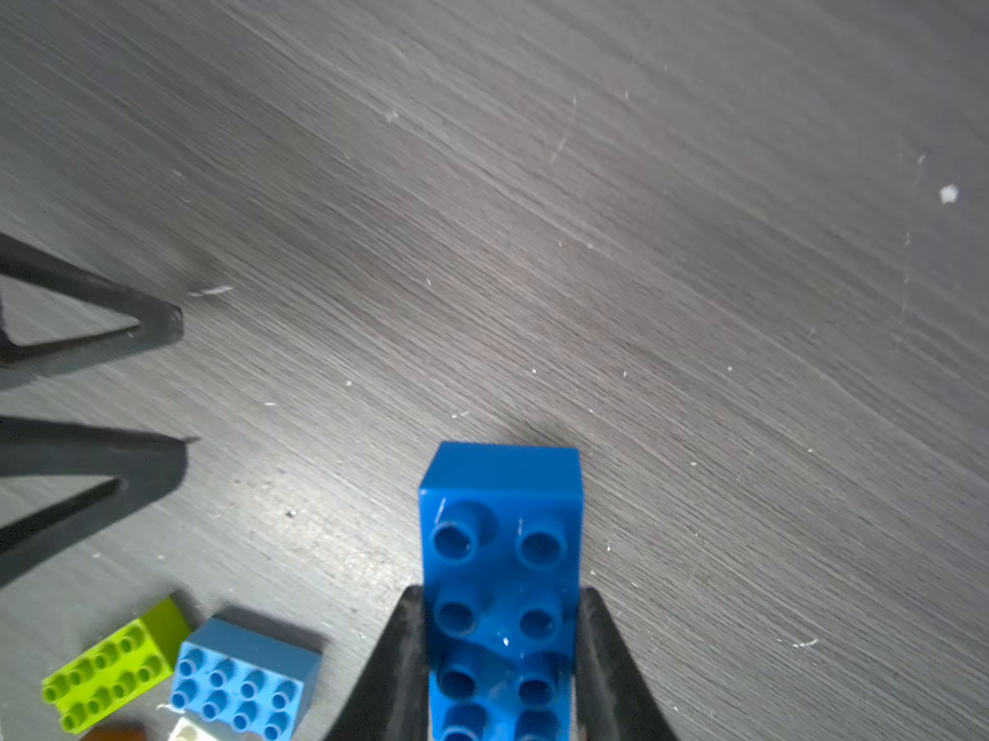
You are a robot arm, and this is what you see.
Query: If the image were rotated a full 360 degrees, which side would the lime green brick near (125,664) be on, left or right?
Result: left
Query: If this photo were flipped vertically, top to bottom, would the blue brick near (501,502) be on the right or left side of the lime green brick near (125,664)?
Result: right
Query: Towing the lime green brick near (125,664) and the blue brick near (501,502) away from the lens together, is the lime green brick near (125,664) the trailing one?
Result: no
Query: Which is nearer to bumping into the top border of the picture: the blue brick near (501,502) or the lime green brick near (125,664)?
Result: the blue brick
